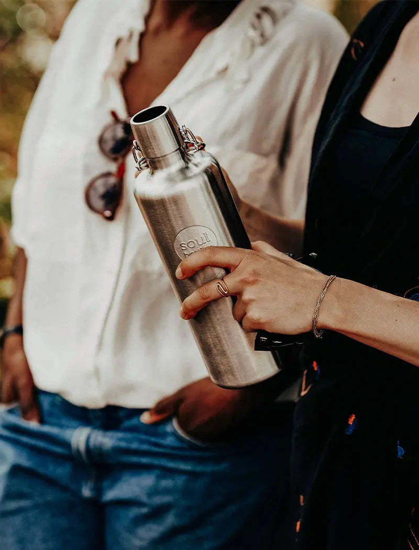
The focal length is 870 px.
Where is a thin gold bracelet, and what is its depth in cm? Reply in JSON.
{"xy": [318, 305], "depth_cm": 74.7}
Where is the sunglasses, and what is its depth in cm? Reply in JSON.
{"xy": [109, 180], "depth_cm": 104.9}
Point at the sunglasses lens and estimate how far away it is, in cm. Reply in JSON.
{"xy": [105, 194], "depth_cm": 104.8}
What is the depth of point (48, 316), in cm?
112.9
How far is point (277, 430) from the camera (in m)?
1.090
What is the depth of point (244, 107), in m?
1.017
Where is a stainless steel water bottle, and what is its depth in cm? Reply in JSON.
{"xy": [194, 226], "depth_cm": 78.5}
